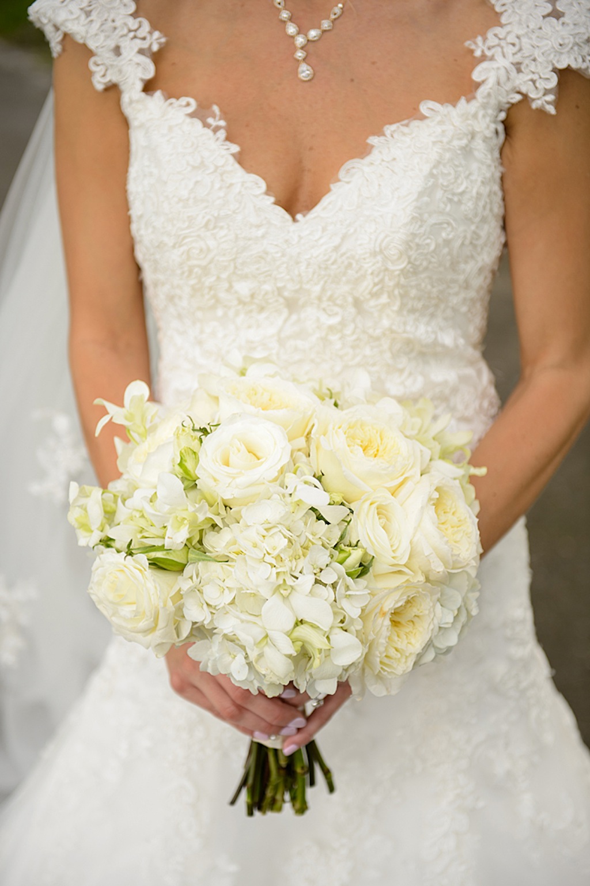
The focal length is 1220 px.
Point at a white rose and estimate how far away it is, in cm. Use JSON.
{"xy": [363, 453], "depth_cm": 82.6}
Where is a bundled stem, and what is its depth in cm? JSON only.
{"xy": [280, 778], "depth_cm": 100.7}
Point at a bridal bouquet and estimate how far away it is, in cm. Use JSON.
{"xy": [284, 542], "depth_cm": 78.5}
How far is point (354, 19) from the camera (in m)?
1.05
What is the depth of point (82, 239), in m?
1.10
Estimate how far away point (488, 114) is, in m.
1.02
